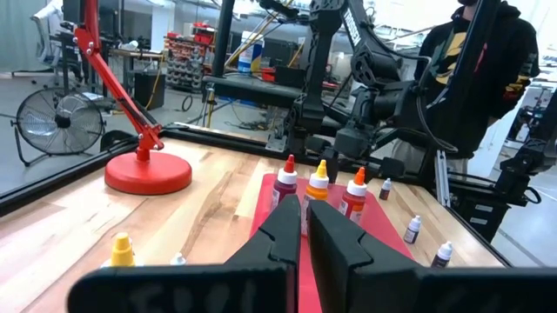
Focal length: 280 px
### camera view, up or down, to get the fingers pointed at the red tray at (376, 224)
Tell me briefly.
In the picture, down.

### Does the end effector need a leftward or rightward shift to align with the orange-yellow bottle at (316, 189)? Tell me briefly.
Hmm, right.

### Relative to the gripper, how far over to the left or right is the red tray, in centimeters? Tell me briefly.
Estimate: 15.0 centimetres right.

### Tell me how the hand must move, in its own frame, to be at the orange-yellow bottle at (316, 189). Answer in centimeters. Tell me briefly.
Shift 4.1 centimetres right, 13.0 centimetres down and 28.2 centimetres forward.

